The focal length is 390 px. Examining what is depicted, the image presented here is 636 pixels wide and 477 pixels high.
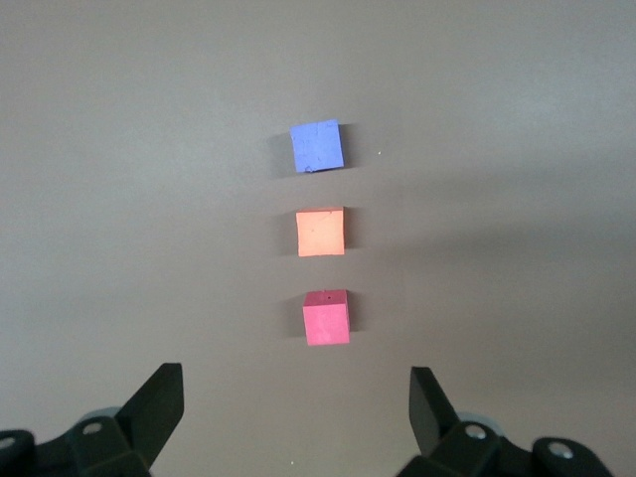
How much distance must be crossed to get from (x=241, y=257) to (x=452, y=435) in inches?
19.94

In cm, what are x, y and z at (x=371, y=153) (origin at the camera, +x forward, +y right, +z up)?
(54.2, 7.0, 12.6)

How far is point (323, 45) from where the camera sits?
20.34 inches

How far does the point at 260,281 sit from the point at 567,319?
46.5 cm

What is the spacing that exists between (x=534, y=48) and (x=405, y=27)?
0.170 metres

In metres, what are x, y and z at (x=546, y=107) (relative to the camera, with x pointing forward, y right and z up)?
(0.515, 0.303, 0.182)

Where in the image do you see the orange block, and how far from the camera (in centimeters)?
(321,232), 51.3 centimeters

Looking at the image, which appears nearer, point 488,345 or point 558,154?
point 558,154

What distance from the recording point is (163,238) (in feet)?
1.923

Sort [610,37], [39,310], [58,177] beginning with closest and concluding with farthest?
1. [610,37]
2. [58,177]
3. [39,310]

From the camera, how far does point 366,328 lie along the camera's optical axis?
595mm

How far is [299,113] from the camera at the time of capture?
53.7 centimetres

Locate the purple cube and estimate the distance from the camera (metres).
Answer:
(318, 146), 0.489 metres

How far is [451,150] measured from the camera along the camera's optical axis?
53.4cm

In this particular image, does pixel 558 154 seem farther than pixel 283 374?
No

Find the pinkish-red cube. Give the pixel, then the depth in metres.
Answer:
(327, 317), 0.536 metres

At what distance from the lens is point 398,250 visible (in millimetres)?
567

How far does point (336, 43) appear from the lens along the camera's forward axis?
51.5 centimetres

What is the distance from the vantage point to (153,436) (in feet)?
0.413

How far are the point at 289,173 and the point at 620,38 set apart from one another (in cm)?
46.4
